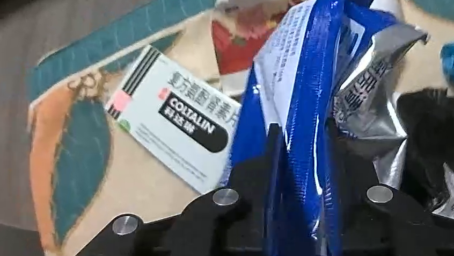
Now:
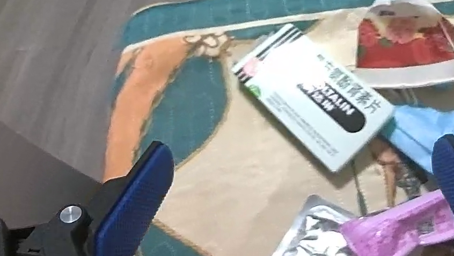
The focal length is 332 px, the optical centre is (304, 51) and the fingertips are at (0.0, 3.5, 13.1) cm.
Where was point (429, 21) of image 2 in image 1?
[276, 5]
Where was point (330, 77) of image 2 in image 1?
[188, 95]
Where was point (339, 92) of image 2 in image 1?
[198, 110]
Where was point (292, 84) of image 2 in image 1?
[154, 111]
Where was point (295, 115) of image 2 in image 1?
[162, 144]
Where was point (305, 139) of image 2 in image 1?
[175, 167]
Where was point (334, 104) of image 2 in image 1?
[195, 124]
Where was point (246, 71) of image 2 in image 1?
[116, 107]
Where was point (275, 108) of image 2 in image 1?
[144, 141]
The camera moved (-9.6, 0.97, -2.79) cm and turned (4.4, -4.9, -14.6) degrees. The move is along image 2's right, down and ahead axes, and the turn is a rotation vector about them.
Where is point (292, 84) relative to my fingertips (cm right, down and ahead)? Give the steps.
In image 1: (154, 111)
Lens distortion: too large to triangulate
Estimated depth: about 27.0 cm
Right of the camera = (x - centre x) * depth / focal length = (292 - 304) * 27.0 / 332 = -1.0 cm
Down from the camera = (y - centre y) * depth / focal length = (84 - 51) * 27.0 / 332 = 2.7 cm
From the fingertips = (right, down, depth) - fingertips = (-1.0, 2.7, 27.0) - (0.0, 3.5, 13.1) = (-1.0, -0.8, 13.9) cm
Is that point where the fingertips would close? no
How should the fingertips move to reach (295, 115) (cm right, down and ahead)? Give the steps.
In image 1: (162, 144)
Lens distortion: too large to triangulate
Estimated depth: about 25.5 cm
Right of the camera = (x - centre x) * depth / focal length = (295 - 304) * 25.5 / 332 = -0.7 cm
Down from the camera = (y - centre y) * depth / focal length = (115 - 51) * 25.5 / 332 = 4.9 cm
From the fingertips = (right, down, depth) - fingertips = (-0.7, 4.9, 25.5) - (0.0, 3.5, 13.1) = (-0.7, 1.4, 12.4) cm
Is that point where the fingertips would close? no
